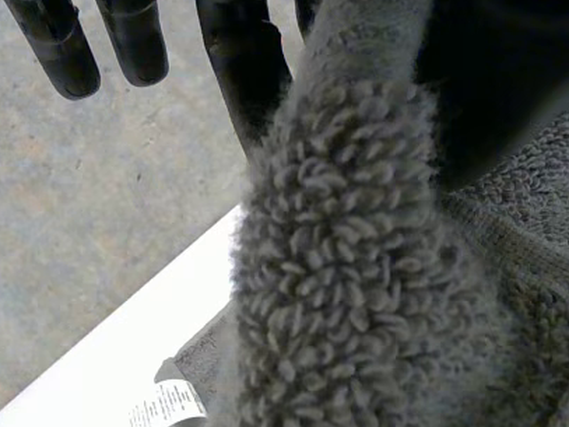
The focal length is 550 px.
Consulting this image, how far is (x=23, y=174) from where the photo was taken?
0.60 metres

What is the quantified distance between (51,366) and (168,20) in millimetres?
416

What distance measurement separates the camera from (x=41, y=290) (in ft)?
2.02

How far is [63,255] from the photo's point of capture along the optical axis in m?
0.62

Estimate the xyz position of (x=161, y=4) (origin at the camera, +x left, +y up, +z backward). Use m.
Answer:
(0.139, 0.237, -0.639)

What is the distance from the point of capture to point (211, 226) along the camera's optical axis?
0.68 metres

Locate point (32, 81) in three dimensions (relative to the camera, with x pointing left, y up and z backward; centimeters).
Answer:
(26.8, 14.0, -60.0)

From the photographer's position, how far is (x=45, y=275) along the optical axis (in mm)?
618

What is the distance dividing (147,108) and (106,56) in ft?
0.23

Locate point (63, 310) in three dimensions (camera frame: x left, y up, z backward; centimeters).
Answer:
(25.0, -11.0, -62.6)

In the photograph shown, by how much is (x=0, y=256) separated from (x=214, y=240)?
230 mm

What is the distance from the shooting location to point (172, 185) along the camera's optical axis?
2.158 feet

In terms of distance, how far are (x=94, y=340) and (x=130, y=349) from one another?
0.417 ft

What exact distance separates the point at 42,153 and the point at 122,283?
6.63 inches

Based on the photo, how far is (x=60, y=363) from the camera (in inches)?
24.01

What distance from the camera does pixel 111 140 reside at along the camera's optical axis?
631mm

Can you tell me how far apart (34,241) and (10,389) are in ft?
0.55

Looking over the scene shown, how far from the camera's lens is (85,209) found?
0.63 meters
